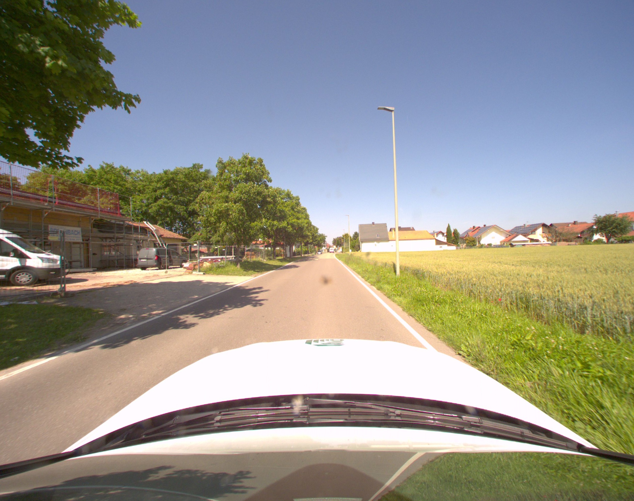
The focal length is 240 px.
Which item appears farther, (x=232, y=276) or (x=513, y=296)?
(x=232, y=276)

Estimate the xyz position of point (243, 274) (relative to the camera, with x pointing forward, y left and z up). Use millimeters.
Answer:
(15386, 5041, -1617)

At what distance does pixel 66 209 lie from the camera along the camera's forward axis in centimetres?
1615

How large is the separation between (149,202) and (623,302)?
146 feet

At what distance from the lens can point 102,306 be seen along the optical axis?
6484mm

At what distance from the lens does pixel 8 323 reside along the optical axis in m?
4.71

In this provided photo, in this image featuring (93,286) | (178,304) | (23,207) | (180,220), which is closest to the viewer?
(178,304)

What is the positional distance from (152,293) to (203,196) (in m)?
9.28

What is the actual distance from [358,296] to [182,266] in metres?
17.5

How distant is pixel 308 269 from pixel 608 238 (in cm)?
11009

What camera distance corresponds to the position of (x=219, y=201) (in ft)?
53.6

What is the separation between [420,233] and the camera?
7803 cm

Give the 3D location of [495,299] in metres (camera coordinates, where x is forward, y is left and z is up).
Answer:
(5.86, -4.30, -1.23)

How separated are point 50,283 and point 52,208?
7411 millimetres

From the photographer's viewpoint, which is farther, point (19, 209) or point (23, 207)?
point (19, 209)

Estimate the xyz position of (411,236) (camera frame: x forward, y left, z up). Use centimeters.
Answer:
(7759, -2955, 391)

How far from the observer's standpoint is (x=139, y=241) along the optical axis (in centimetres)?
2226

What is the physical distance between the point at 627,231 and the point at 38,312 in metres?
121

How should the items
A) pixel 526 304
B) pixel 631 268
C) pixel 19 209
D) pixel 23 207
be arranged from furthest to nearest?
pixel 19 209, pixel 23 207, pixel 631 268, pixel 526 304

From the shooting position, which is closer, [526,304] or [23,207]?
[526,304]

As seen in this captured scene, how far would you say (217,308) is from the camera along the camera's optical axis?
21.1 ft

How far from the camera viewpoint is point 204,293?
8.86 metres

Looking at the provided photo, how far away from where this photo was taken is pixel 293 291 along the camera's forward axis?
29.1ft
